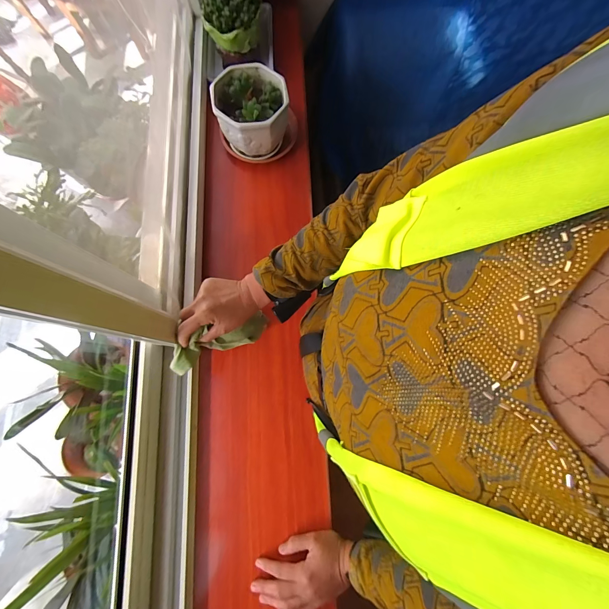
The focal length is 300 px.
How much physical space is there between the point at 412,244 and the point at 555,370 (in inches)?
5.17

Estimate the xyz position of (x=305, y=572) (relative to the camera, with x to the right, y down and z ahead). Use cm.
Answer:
(0.2, 42.1, 47.2)

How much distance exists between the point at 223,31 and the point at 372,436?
30.64 inches

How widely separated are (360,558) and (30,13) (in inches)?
94.40

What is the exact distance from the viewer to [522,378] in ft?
0.559

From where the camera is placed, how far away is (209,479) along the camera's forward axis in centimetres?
56.4

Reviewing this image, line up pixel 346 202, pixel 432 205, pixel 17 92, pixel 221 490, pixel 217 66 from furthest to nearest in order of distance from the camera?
pixel 17 92 → pixel 217 66 → pixel 221 490 → pixel 346 202 → pixel 432 205

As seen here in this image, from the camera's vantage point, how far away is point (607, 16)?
838 millimetres

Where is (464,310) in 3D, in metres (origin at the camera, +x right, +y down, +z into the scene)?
(0.111, 0.004, 0.208)

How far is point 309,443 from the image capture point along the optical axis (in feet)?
1.853

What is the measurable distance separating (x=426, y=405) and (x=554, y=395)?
0.278ft

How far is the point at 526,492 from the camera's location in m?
0.171

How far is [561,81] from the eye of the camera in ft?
0.580

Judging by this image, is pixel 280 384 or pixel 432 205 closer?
pixel 432 205

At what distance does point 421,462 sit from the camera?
0.751 ft

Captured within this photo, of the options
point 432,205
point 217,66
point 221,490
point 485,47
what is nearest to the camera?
point 432,205

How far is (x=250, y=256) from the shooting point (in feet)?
2.102

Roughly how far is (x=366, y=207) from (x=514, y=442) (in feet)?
0.941

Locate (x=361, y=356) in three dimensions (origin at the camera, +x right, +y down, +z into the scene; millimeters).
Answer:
(54, 50, 284)

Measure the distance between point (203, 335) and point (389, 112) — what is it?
0.891 m

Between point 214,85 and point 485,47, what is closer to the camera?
point 214,85

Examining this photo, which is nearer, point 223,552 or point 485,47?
point 223,552

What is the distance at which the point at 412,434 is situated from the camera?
235mm
